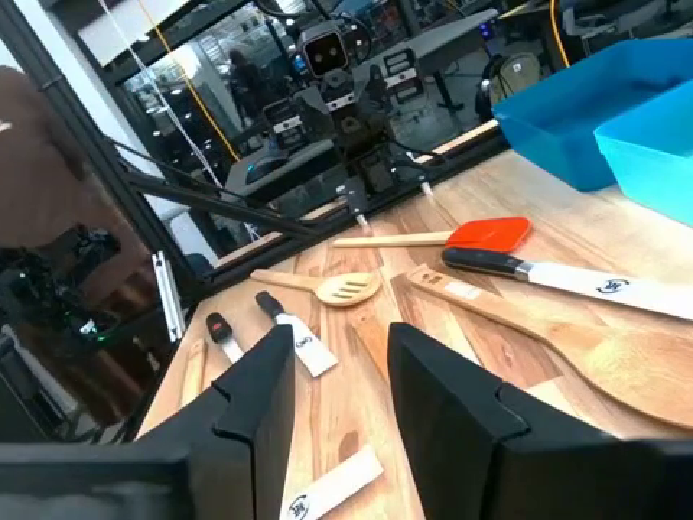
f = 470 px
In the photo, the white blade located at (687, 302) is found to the right of the gripper.
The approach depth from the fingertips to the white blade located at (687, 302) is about 17.6 centimetres.
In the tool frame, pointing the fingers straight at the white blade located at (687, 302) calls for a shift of 23.8 centimetres right and 7.4 centimetres down.
